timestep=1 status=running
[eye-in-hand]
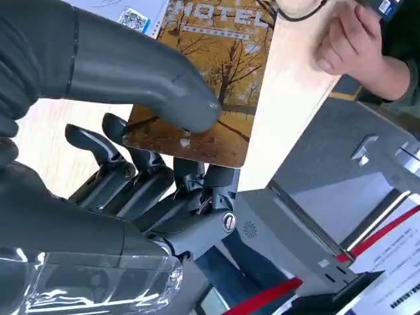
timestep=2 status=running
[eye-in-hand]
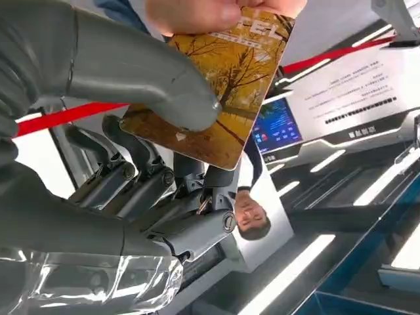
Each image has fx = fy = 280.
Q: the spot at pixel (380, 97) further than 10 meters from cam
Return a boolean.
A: false
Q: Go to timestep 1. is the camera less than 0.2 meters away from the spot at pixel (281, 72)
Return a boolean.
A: false
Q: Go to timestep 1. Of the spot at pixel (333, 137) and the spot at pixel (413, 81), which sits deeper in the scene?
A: I'd go with the spot at pixel (333, 137).
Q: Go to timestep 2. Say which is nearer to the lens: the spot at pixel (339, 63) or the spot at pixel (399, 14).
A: The spot at pixel (399, 14) is closest.
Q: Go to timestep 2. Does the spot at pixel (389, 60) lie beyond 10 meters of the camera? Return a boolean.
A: false
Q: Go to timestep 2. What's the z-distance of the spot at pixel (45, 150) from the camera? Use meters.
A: I'd estimate 2.86 meters.
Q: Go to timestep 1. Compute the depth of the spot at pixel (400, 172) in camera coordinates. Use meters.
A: Maybe 3.02 meters.
